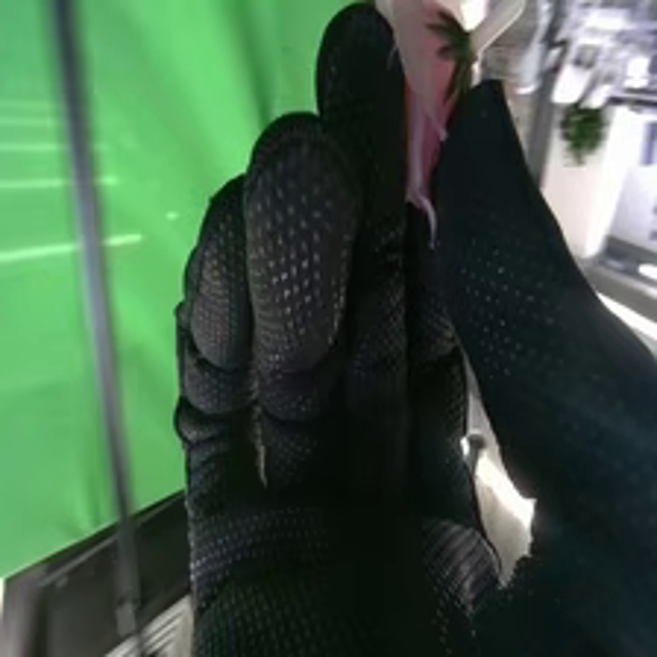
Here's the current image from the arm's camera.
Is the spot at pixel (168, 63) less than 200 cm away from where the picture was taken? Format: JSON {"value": true}
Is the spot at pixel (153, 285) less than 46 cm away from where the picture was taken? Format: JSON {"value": false}
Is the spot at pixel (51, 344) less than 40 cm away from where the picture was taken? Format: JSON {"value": false}
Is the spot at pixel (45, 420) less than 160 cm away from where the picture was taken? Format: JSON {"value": true}
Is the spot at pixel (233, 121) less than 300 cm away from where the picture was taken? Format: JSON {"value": true}
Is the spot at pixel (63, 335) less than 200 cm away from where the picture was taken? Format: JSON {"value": true}
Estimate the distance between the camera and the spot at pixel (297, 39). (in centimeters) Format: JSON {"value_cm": 121.8}
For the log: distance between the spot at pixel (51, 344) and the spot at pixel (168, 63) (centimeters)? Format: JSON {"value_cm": 55.1}
